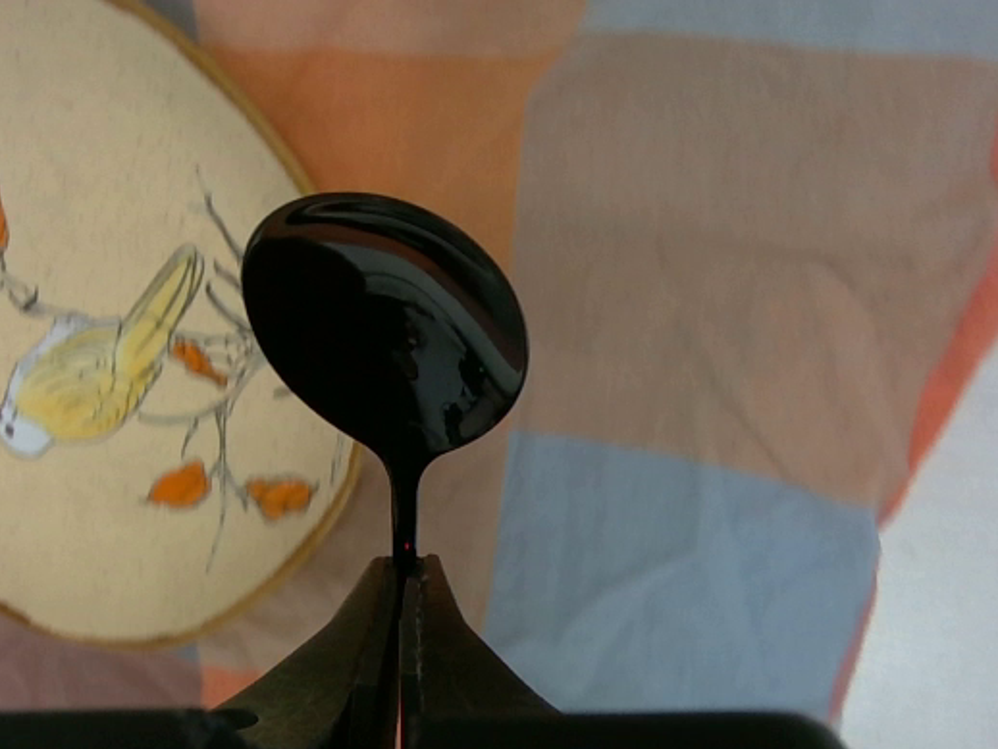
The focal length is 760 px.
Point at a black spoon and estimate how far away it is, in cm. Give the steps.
Position in the image: (386, 318)
Opposite edges: (312, 409), (509, 288)
Apparent size = √((509 − 312)² + (409 − 288)²) = 231 px
Real size ≈ 3.9 cm
Depth = focal length × real size / apparent size = 760 × 3.9 / 231 = 12.8 cm
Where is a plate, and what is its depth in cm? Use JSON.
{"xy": [52, 393], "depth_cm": 24.8}
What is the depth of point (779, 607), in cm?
20.2
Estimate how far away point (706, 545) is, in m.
0.203
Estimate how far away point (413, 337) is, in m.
0.123
